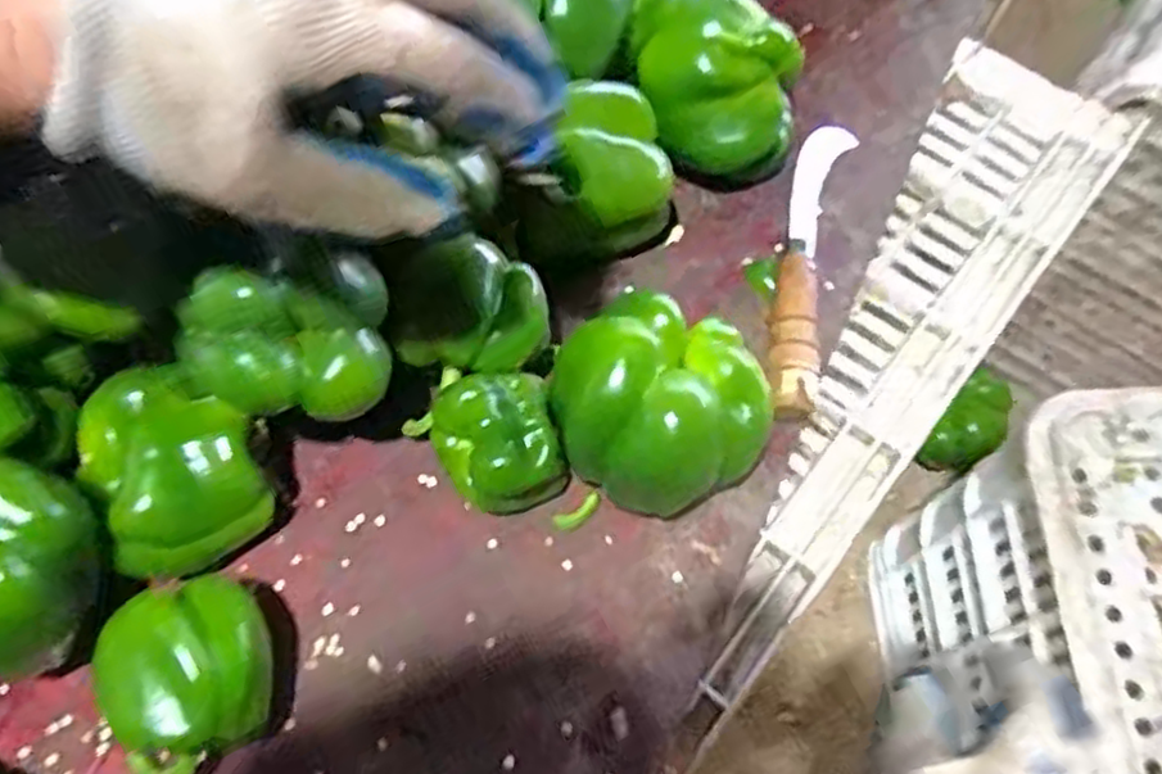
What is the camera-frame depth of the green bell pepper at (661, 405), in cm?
39.9
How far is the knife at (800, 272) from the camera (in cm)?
45.5
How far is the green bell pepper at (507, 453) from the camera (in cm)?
40.6
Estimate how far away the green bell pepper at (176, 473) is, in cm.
39.9
